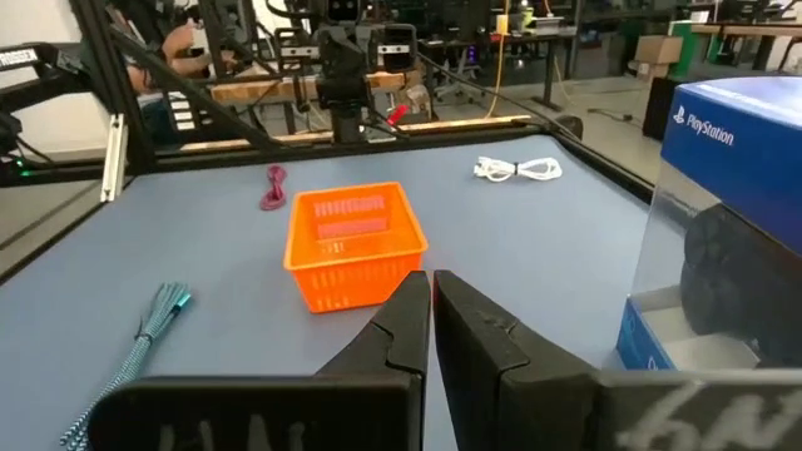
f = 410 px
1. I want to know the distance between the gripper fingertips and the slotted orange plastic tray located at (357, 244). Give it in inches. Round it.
13 in from the fingertips.
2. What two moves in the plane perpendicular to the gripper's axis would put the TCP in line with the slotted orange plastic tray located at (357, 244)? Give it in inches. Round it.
It's 2 in to the left and 5 in down.
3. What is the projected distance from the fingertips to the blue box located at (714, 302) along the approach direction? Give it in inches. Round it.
About 3 in, forward only.
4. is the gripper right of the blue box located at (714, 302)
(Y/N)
N
